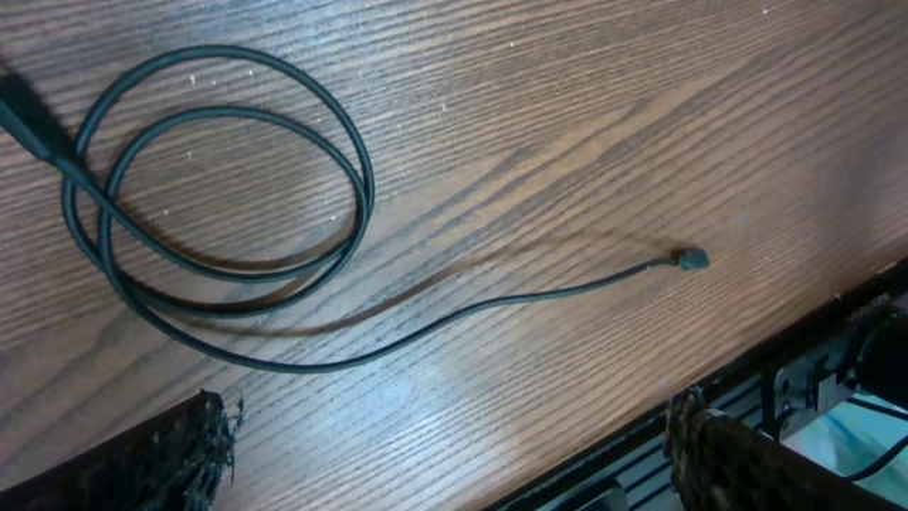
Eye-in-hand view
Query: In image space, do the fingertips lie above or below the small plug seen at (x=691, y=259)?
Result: In the picture, the fingertips are below the small plug seen at (x=691, y=259).
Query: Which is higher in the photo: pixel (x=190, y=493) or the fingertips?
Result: In the photo, the fingertips appear higher than pixel (x=190, y=493).
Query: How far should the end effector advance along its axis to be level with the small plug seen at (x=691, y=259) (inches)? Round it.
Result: Roughly 7 in.
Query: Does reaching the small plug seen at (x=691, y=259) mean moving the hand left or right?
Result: Right, judging by the image.
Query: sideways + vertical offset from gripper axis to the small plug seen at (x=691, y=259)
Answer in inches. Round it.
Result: It's 6 in to the right and 2 in down in the gripper's frame.
